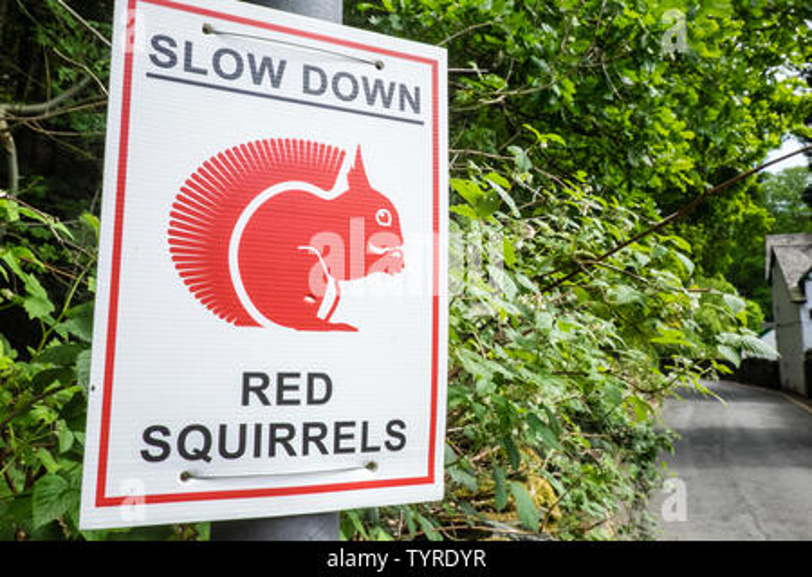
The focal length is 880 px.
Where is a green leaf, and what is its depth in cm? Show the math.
Location: (53, 498)
Opposite edges: (35, 527), (64, 478)
Size in the image = sqrt((64 - 35)**2 + (527 - 478)**2) = 57 px
Actual size ~ 7.0 cm
Depth = focal length * actual size / size in the image = 880 * 7.0 / 57 = 108.1 cm
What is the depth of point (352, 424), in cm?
90.6
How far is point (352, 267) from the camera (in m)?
0.917
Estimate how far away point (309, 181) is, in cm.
91.4
